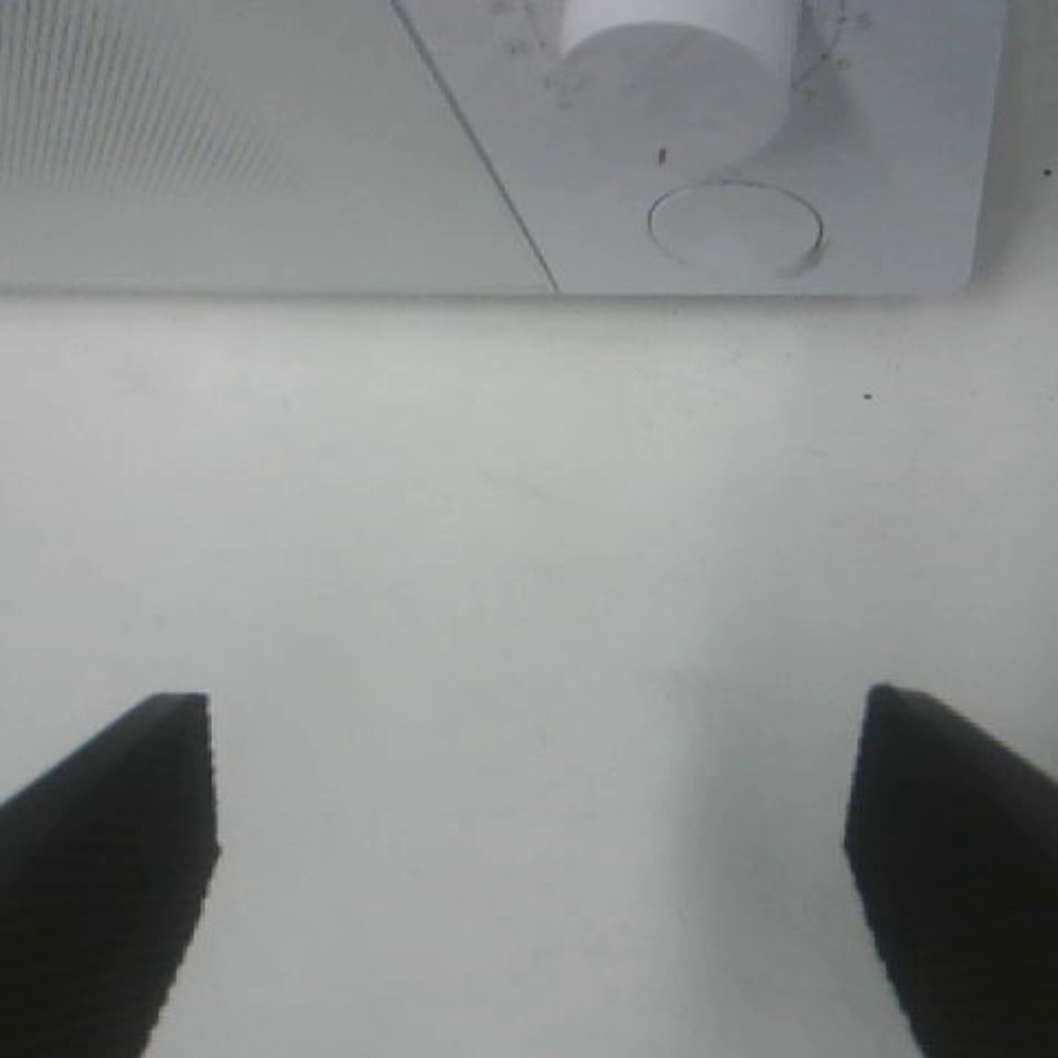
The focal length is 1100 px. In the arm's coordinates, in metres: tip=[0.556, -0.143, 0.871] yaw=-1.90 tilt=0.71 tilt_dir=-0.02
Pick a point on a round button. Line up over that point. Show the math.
Round button: at (735, 225)
Spot straight below the gripper: (667, 800)
Offset right in the image ~ 0.024 m
Offset up in the image ~ 0.114 m
Image right, in the arm's axes = (cos(yaw), sin(yaw)) = (cos(-1.90), sin(-1.90)) = (-0.323, -0.946)
Image up, in the arm's axes = (-sin(yaw), cos(yaw)) = (0.946, -0.323)
Move = offset right * image right + offset up * image up = 0.024 * (-0.323, -0.946) + 0.114 * (0.946, -0.323) = (0.100, -0.060) m
Goal = tip + move = (0.556, -0.143) + (0.100, -0.060) = (0.656, -0.203) m
Length of the move = sqrt(0.100**2 + (-0.060)**2) = 0.117 m
Lined up before moving (within 0.02 m)? 0.117 >= 0.02, so no
